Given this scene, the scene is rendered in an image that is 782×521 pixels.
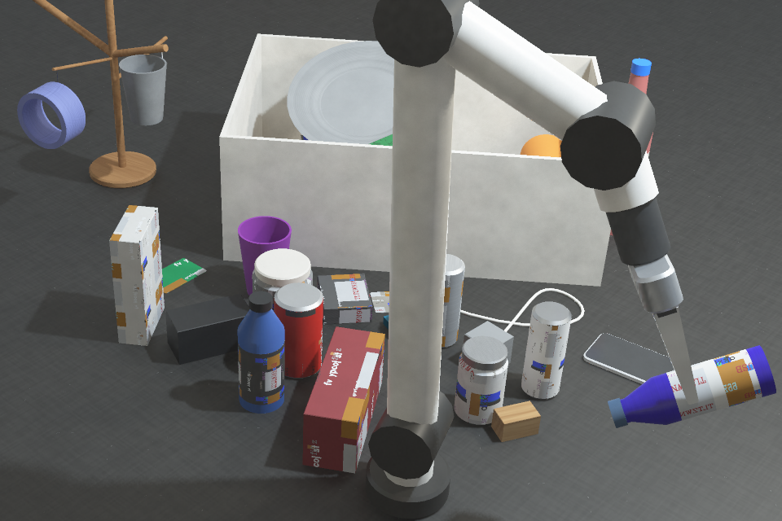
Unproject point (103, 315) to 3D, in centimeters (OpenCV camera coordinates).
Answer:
(-42.4, 8.1, 172.6)

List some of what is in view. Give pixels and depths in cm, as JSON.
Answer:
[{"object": "box", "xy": [137, 274], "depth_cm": 160.3}]

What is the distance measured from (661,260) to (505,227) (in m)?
0.645

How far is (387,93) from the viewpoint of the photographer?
6.462ft

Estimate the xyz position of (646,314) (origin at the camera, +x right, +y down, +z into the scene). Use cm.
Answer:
(39.2, 8.3, 180.0)

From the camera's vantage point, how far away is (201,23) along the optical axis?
267.5cm

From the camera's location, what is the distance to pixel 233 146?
1.752m

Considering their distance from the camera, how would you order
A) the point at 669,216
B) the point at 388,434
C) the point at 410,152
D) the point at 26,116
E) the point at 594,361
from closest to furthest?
the point at 410,152, the point at 388,434, the point at 594,361, the point at 26,116, the point at 669,216

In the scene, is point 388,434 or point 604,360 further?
point 604,360

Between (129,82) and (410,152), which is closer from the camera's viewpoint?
(410,152)

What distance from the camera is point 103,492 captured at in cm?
142.5

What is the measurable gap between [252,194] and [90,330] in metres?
0.317

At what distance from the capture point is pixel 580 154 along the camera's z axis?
1133 millimetres

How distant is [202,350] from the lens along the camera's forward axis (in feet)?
5.389

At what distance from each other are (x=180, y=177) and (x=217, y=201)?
110mm

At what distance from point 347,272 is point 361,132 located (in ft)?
0.785

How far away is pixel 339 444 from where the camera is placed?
145.4 centimetres

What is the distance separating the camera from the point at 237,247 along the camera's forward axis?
1850mm
